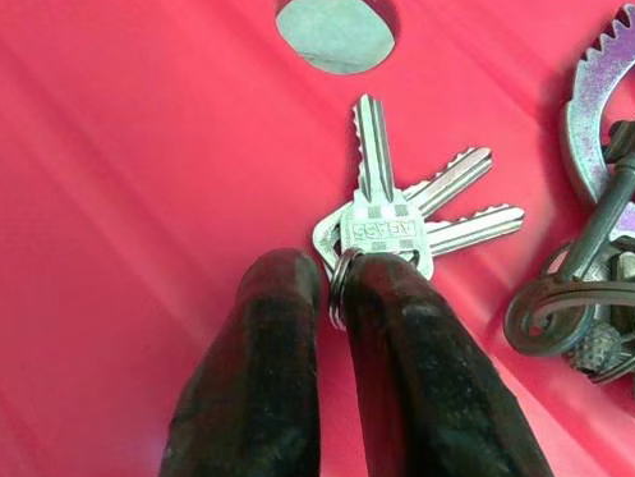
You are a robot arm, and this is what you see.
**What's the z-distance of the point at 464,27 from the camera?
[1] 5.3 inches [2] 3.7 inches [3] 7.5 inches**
1

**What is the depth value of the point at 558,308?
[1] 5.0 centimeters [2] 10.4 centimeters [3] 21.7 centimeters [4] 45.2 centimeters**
2

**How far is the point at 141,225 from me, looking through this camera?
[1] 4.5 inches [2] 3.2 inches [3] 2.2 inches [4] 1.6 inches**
1

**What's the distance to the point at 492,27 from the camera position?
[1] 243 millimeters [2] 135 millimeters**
2

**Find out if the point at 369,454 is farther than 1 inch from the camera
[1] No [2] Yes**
2

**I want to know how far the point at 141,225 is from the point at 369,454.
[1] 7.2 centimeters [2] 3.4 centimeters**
1

